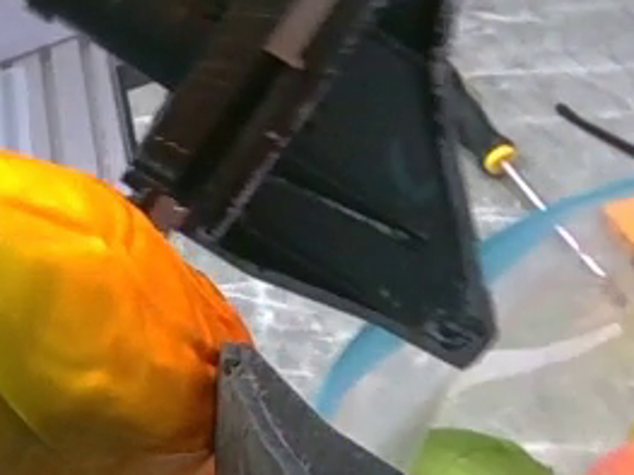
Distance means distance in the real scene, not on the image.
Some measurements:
direct distance the point at (x=550, y=343)–the point at (x=290, y=32) ... 0.350 meters.
the point at (x=172, y=288) vs the point at (x=20, y=100) nearer camera ... The point at (x=172, y=288).
the point at (x=353, y=42) depth estimate ... 0.215 meters.
the point at (x=290, y=32) z-depth ... 0.210 meters.
viewer distance to the point at (x=550, y=343) ... 0.529 meters.
depth reading for the point at (x=473, y=418) ... 0.512 meters.
